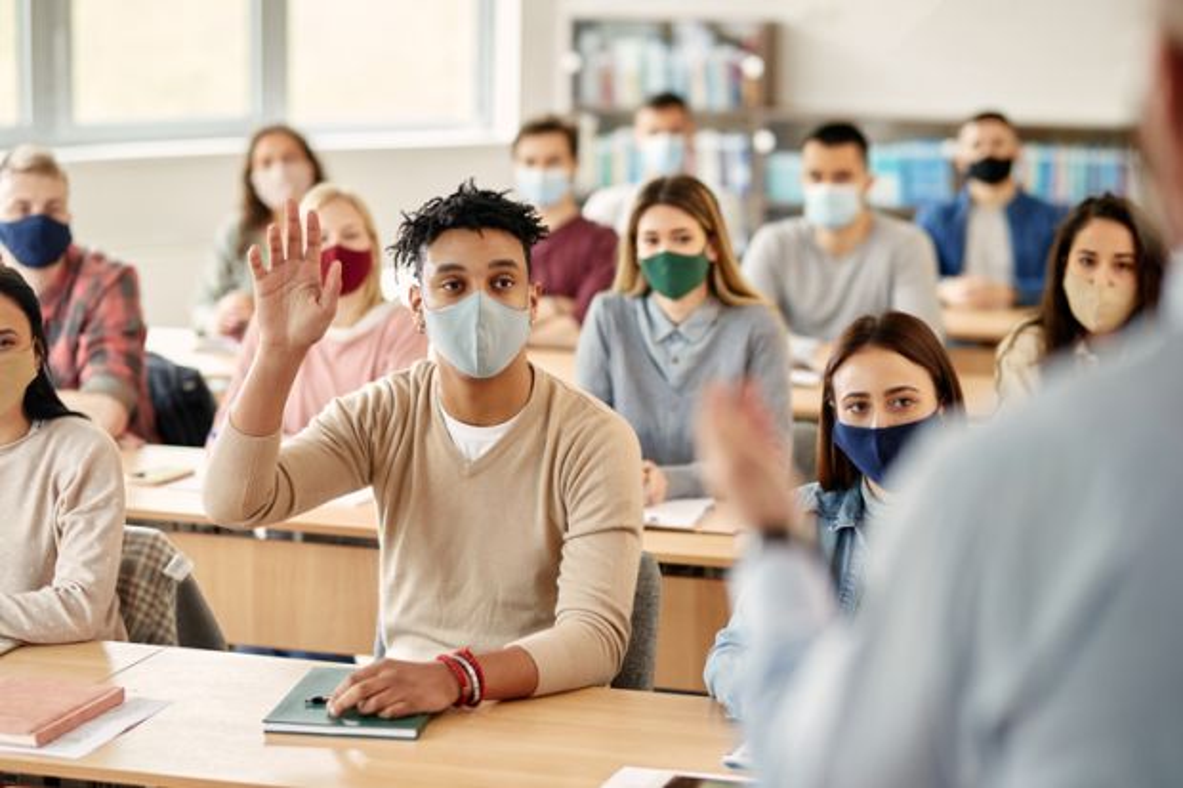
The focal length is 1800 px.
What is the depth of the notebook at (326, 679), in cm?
240.6
